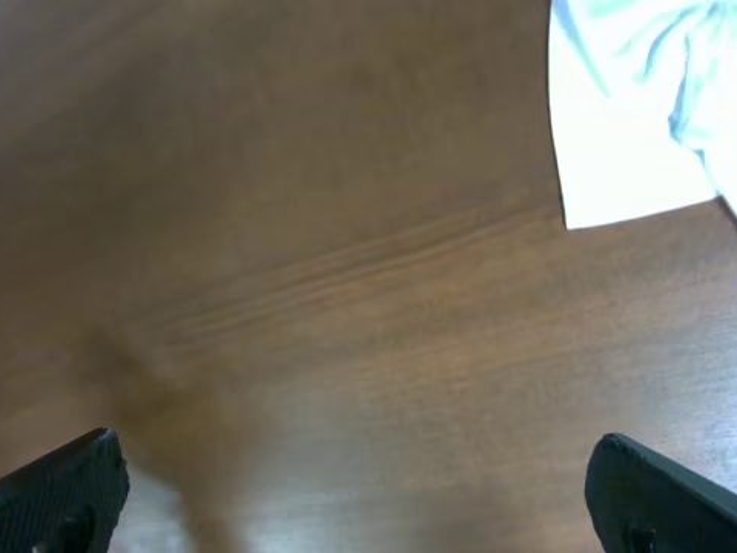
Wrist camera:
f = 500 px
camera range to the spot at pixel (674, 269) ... 35 cm
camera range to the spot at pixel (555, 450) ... 38 cm
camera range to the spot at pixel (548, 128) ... 37 cm
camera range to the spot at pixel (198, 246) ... 46 cm
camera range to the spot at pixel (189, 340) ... 48 cm
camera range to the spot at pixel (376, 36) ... 40 cm
